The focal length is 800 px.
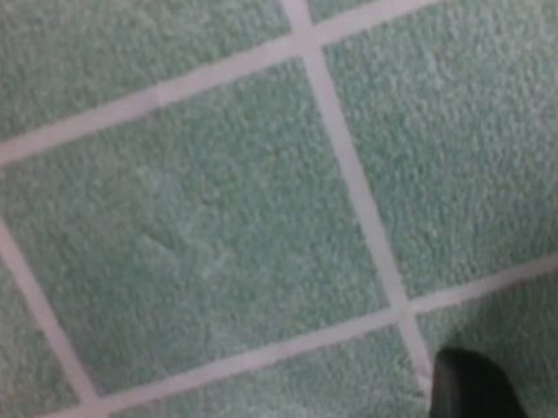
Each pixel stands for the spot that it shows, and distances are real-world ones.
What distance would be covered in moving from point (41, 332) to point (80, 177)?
2.4 centimetres

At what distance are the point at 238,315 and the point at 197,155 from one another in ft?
0.077

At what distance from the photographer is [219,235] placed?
10.9cm

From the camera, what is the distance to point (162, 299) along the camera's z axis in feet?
0.368

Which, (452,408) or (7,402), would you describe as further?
(7,402)

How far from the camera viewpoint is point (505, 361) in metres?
0.113

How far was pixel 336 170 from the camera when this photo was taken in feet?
0.346

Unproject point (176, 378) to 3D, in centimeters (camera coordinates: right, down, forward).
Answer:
(-1.5, 2.5, 11.6)

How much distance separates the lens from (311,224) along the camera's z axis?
0.354ft

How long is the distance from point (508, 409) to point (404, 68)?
0.043 metres

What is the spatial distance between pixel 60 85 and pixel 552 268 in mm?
69

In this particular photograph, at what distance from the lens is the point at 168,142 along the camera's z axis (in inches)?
4.14

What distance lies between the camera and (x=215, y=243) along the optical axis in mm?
109

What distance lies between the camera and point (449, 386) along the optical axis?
0.333ft

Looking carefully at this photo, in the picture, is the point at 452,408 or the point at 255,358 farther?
the point at 255,358

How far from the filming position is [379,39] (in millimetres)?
100

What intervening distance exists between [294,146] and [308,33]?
0.56 inches

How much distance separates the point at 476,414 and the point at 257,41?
0.051 m

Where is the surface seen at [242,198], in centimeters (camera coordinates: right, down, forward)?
(-0.5, -0.1, 10.7)

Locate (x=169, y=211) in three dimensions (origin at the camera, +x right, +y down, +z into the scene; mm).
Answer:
(-15, 0, 108)
